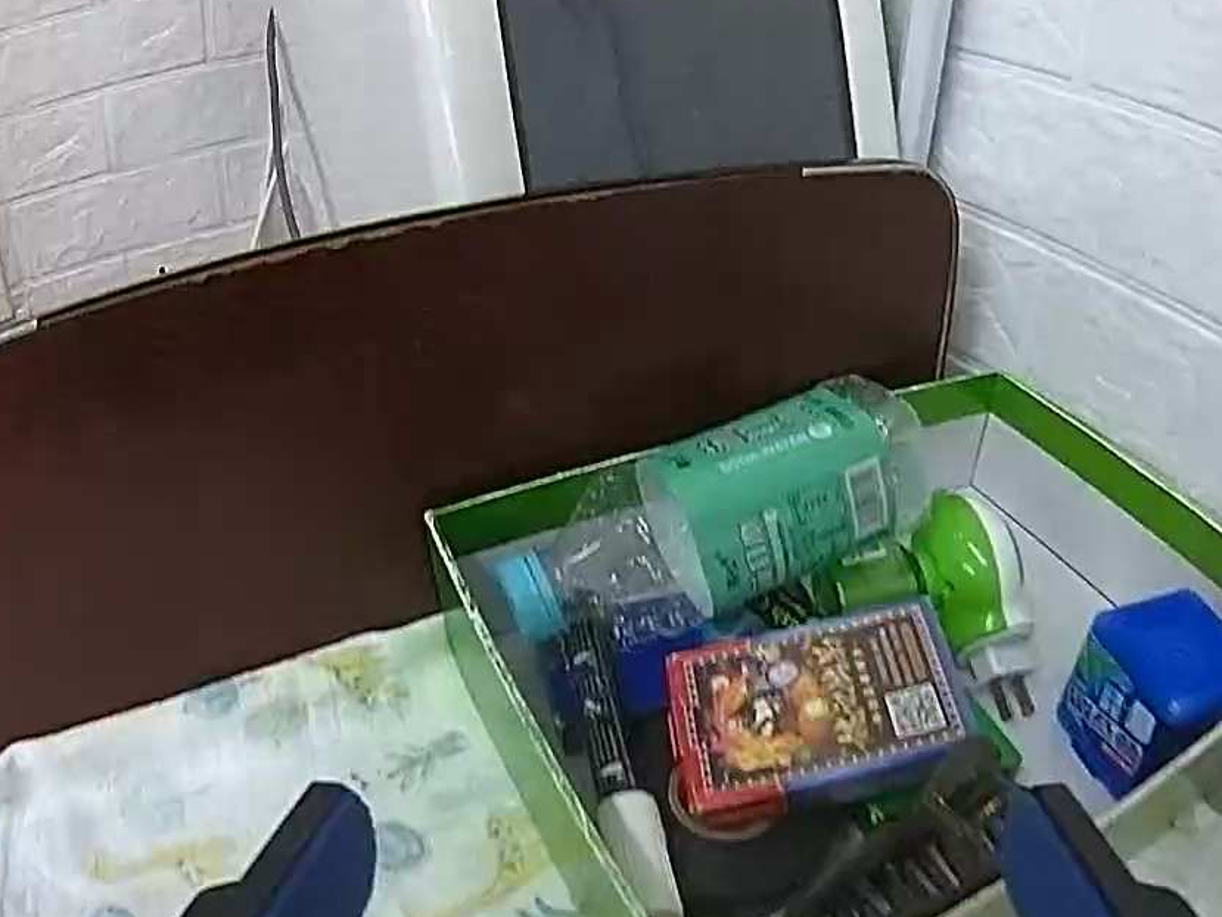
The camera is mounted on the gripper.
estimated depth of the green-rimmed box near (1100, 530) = 37.3cm
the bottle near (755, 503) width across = 5.7cm
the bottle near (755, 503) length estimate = 14.7cm
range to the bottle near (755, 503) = 28.7cm
